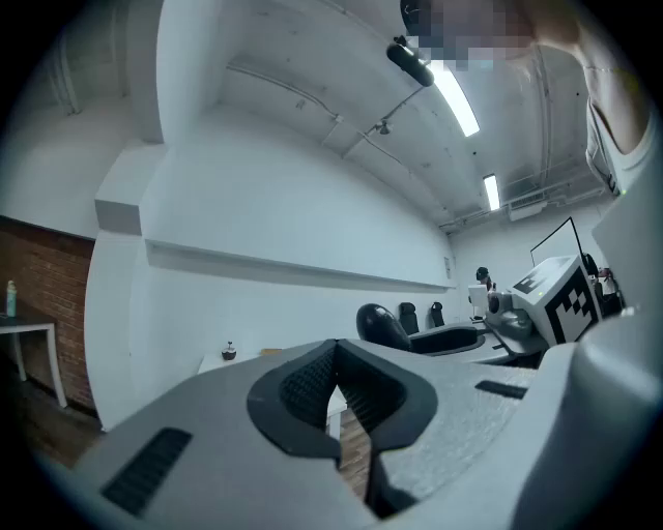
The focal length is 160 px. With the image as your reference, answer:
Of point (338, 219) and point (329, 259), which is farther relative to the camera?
point (338, 219)

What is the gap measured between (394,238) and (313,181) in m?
1.44

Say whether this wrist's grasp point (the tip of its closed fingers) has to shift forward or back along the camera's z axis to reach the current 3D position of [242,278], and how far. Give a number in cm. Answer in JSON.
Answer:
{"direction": "forward", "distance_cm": 106.2}

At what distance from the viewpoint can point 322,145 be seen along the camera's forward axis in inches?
74.11

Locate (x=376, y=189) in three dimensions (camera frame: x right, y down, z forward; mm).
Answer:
(705, -1193, 2360)

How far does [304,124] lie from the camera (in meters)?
1.60

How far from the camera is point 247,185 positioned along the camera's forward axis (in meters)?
1.19

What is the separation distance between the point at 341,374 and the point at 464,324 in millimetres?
151

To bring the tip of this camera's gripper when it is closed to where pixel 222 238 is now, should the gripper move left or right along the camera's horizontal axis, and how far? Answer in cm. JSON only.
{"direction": "left", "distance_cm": 82.5}

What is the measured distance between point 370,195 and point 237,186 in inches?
70.14

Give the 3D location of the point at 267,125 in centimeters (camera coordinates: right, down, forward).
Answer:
(-78.5, -165.4, 143.6)

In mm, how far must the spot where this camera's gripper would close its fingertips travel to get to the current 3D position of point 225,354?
1203

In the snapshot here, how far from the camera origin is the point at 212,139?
1043 millimetres

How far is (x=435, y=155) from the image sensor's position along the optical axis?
2.09 m

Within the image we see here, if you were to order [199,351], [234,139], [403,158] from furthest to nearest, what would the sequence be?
[403,158]
[234,139]
[199,351]

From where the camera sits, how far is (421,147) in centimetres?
198.3

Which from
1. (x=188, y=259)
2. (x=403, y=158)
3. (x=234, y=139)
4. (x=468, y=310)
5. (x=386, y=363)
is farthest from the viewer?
(x=468, y=310)

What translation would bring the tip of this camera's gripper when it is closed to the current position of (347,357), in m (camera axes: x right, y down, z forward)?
(0.001, 0.008, -0.018)

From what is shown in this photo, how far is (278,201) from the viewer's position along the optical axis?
1.34m

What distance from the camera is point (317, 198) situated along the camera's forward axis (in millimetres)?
1612

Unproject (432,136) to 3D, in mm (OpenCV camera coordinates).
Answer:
(1517, -1947, 1753)

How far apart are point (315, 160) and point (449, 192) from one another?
3065 mm

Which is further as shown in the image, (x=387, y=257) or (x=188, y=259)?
(x=387, y=257)

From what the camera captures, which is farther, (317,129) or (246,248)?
(317,129)

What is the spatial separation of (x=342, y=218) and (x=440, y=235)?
357.4cm

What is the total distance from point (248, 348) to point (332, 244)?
1204 millimetres

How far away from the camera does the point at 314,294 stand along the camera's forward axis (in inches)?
59.33
